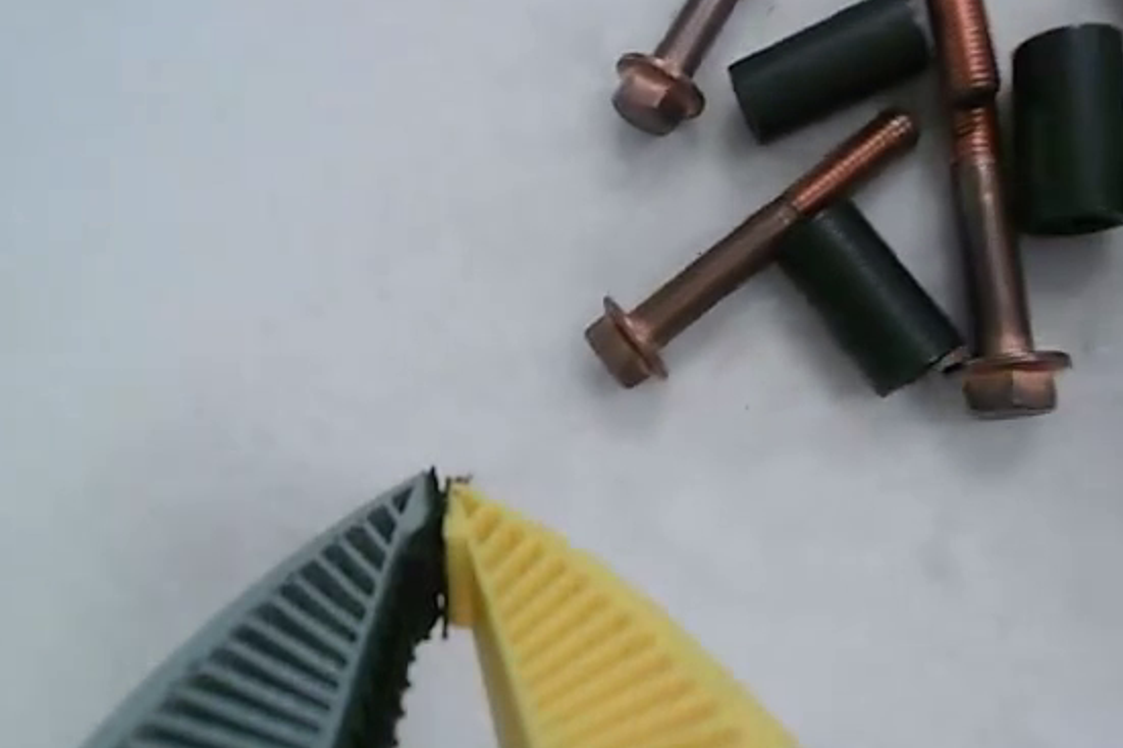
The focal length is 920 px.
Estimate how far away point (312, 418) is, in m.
0.234
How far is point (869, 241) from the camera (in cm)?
18.1
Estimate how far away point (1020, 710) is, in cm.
16.6
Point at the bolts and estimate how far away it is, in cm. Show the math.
Location: (749, 247)
Edges: (605, 366), (862, 127)
Size in the image = √((862 − 605)² + (366 − 127)²) = 351 px
True size ≈ 7.1 cm
Depth = focal length × true size / size in the image = 920 × 7.1 / 351 = 18.6 cm
